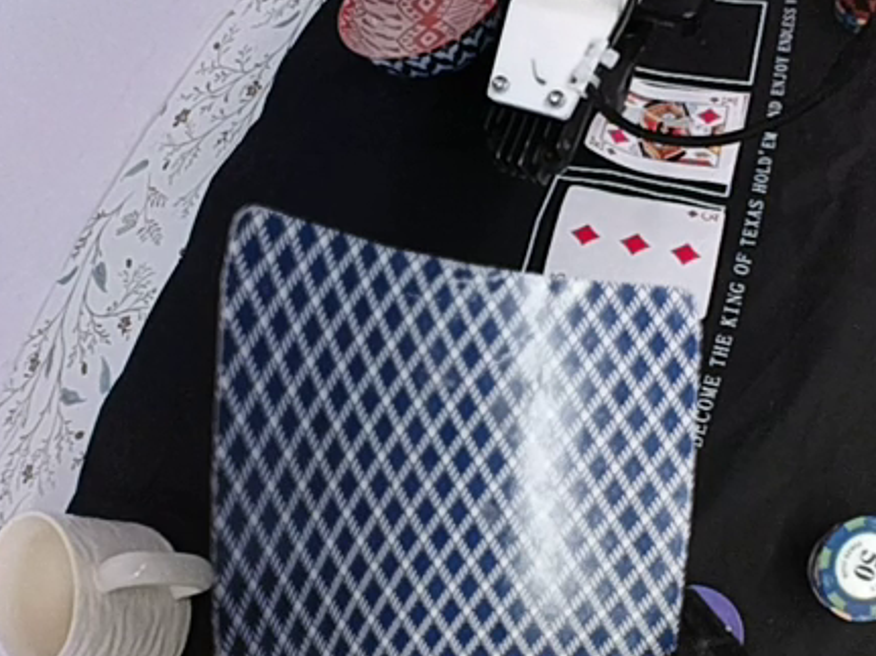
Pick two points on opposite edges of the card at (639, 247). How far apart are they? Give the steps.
Physical size ≈ 8.5 cm
Edges: (554, 230), (715, 262)
Size in the image = √((715 - 554)² + (262 - 230)²) = 164 px
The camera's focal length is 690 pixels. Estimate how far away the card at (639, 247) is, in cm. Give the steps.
Depth = focal length · physical size / size in the image = 690 · 8.5 / 164 = 35.8 cm
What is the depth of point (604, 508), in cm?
7.5
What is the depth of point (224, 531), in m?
0.065
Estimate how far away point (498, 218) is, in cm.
38.3
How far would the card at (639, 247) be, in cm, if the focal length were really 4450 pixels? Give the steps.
Depth = focal length · physical size / size in the image = 4450 · 8.5 / 164 = 230.6 cm
